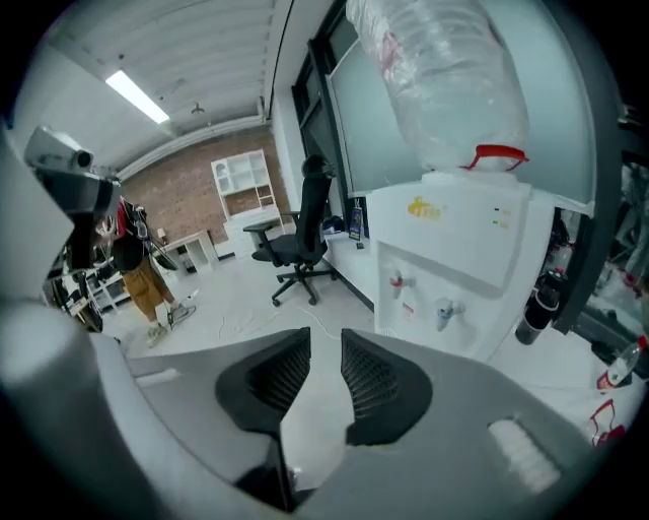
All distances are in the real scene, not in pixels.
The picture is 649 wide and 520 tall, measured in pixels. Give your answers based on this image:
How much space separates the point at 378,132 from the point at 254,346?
127.0 cm

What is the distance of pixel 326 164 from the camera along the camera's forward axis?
3.306 feet

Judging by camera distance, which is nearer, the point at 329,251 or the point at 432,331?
the point at 432,331

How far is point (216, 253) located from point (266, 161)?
7.068 feet

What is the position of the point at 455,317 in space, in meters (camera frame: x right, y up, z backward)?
(0.208, -0.098, -0.187)

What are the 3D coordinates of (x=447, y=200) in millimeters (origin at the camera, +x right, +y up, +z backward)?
(149, 66, -149)

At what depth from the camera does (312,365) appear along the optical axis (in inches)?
30.25

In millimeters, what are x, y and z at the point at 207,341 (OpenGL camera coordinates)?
(-960, -713, -977)

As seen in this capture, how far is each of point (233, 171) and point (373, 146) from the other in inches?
104.52

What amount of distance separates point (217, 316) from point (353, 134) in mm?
2095

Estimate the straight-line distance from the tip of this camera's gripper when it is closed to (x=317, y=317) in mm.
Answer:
1088

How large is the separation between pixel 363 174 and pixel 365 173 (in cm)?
2.9

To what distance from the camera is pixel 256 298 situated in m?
1.467

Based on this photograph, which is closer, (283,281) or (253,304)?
(253,304)

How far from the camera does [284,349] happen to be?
2.55 inches

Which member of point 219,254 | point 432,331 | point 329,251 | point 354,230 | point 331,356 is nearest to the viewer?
point 432,331

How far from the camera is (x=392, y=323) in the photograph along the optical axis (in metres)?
0.390

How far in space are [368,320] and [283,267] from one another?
1343 millimetres

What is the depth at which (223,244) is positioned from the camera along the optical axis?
2.873 m

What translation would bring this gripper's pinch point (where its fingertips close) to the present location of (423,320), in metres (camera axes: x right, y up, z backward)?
(0.216, -0.084, -0.168)

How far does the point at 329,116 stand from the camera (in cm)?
116.4

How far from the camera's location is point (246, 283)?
1.766 meters

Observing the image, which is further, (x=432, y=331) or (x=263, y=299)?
(x=263, y=299)

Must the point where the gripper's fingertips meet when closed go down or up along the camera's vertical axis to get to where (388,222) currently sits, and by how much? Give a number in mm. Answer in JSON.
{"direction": "up", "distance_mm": 112}

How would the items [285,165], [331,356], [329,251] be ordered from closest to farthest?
[331,356]
[329,251]
[285,165]

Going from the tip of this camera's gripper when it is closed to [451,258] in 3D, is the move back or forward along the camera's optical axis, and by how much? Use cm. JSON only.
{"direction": "forward", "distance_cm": 5.9}

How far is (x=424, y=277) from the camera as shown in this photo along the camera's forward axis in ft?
0.786
